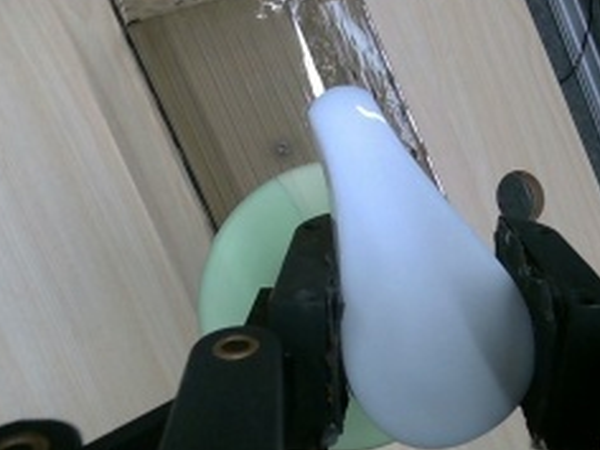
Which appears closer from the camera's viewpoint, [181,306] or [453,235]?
[453,235]

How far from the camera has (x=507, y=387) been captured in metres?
0.081

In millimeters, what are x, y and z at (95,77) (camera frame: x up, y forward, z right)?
(106, 419, -145)

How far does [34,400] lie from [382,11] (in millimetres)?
393

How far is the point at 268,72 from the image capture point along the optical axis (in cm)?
44.0

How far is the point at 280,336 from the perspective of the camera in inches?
3.08

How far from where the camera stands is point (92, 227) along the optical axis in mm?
411

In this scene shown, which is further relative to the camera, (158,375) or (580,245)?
(580,245)

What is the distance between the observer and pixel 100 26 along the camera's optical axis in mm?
423

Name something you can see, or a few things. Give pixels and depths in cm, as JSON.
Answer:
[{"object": "tray", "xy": [219, 62], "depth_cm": 43.4}]

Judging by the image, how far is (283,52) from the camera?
1.454 feet

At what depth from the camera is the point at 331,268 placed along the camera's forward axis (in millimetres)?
89

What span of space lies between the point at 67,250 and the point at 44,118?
0.094 metres

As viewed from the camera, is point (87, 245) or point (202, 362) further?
point (87, 245)

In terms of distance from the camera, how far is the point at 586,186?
1.588 feet

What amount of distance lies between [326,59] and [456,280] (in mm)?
389

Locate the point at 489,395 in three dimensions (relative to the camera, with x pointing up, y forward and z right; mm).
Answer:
(-26, 81, 29)

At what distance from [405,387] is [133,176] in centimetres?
36.5
